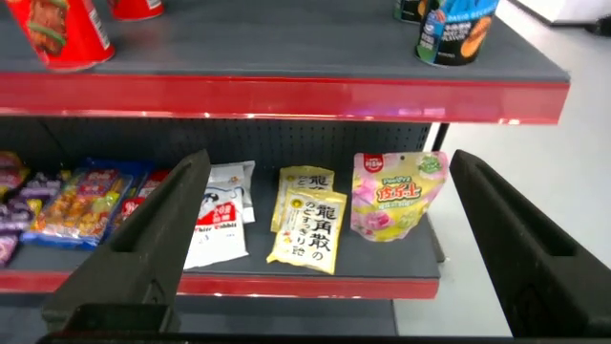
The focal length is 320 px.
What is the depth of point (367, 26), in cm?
39.8
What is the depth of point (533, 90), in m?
0.303
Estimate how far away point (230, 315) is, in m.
0.956
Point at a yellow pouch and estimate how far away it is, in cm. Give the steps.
Pixel: (306, 242)
Opposite edges: (281, 223), (338, 233)
Size in the image = sqrt((338 - 281)^2 + (233 - 223)^2) = 58 px
Real size: about 12.0 cm
Depth = focal length * real size / size in the image = 320 * 12.0 / 58 = 66.2 cm
